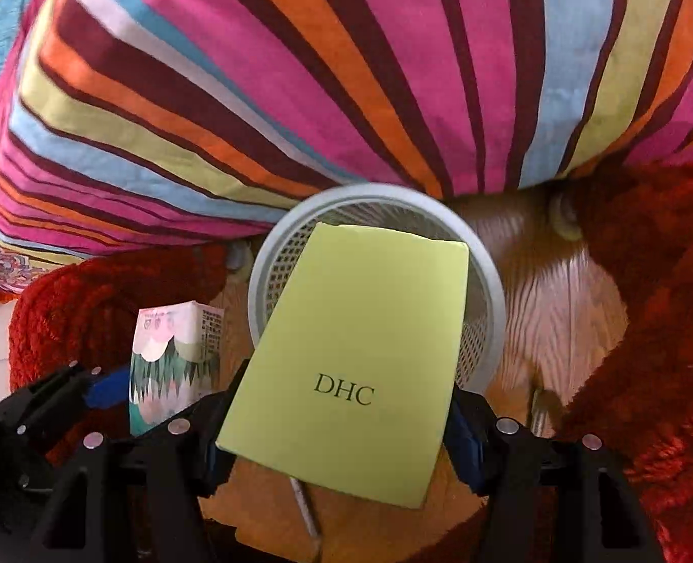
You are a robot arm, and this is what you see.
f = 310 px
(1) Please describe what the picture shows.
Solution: The picture shows a gripper holding a yellow-green item above a round, light-coloured basket on a wooden floor, with fluffy red material at the sides and colourful striped fabric at the top.
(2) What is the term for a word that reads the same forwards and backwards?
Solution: A palindrome.
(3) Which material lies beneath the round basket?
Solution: The basket is on a wood-patterned floor.
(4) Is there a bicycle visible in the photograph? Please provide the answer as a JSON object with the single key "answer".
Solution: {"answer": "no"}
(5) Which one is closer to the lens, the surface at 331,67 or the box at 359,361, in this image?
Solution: The box at 359,361
